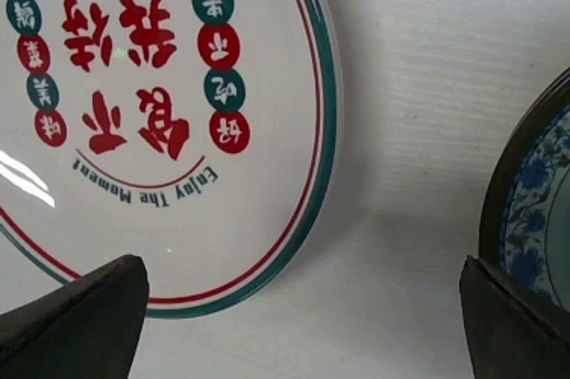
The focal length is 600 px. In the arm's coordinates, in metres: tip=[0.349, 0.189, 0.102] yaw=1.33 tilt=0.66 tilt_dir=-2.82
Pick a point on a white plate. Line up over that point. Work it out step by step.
White plate: at (123, 41)
Spot straight below the gripper: (400, 179)
Gap right in the picture ≈ -0.114 m
Gap up in the picture ≈ 0.048 m
Picture right, in the arm's axes = (cos(yaw), sin(yaw)) = (cos(1.33), sin(1.33)) = (0.238, 0.971)
Picture up, in the arm's axes = (-sin(yaw), cos(yaw)) = (-0.971, 0.238)
Move = gap right * picture right + gap up * picture up = -0.114 * (0.238, 0.971) + 0.048 * (-0.971, 0.238) = (-0.074, -0.099) m
Target = tip + move = (0.349, 0.189) + (-0.074, -0.099) = (0.275, 0.090) m
Length of the move = sqrt((-0.074)^2 + (-0.099)^2) = 0.124 m
Lined up before moving (within 0.02 m)? 0.124 >= 0.02, so no
